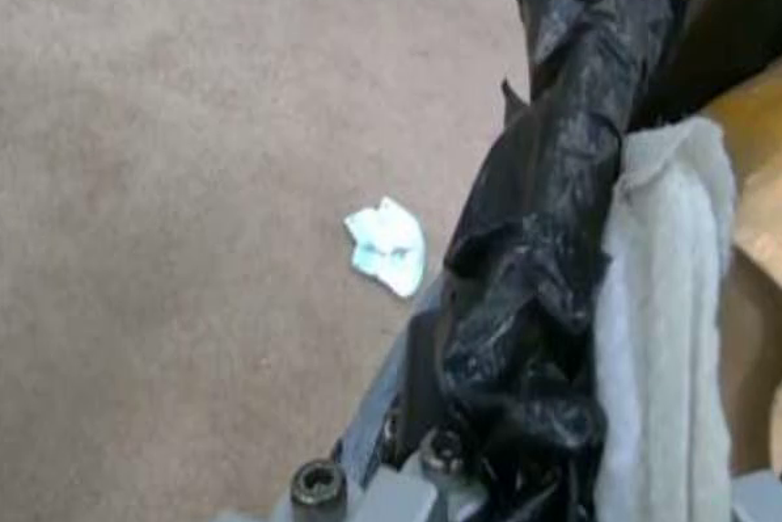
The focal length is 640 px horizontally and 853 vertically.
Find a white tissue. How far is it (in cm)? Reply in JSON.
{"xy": [388, 235], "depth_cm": 83.5}
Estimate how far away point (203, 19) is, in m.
0.946
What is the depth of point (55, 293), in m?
0.620
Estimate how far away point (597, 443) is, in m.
0.097
